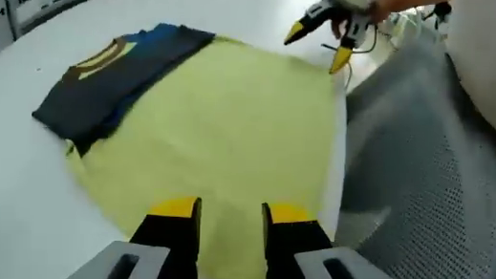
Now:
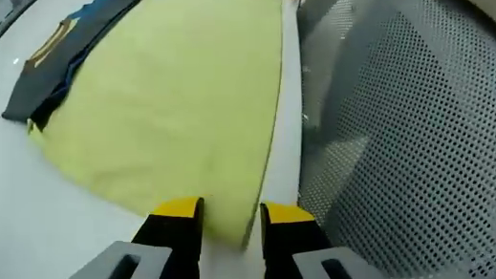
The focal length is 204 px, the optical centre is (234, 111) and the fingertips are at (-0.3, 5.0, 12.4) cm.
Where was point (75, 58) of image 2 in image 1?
[131, 93]
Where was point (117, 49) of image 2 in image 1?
[174, 97]
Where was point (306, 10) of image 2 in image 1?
[352, 96]
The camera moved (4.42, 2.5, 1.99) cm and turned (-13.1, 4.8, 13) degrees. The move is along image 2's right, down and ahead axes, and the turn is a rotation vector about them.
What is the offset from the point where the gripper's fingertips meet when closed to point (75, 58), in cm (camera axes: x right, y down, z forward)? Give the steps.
Same point in image 1: (131, 93)
Lens distortion: too large to triangulate
Estimated depth ≈ 20.6 cm
Right of the camera ≈ -21.4 cm
Down from the camera ≈ -7.1 cm
Offset = (right, down, depth) - fingertips = (-21.4, -7.1, 20.6) - (-0.3, 5.0, 12.4) = (-21.1, -12.1, 8.2) cm
Is that point where the fingertips would close? no
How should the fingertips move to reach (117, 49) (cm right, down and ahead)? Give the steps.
Same point in image 1: (174, 97)
Lens distortion: too large to triangulate
Estimated depth ≈ 22.1 cm
Right of the camera ≈ -15.0 cm
Down from the camera ≈ -8.0 cm
Offset = (right, down, depth) - fingertips = (-15.0, -8.0, 22.1) - (-0.3, 5.0, 12.4) = (-14.7, -13.0, 9.7) cm
Is that point where the fingertips would close? no
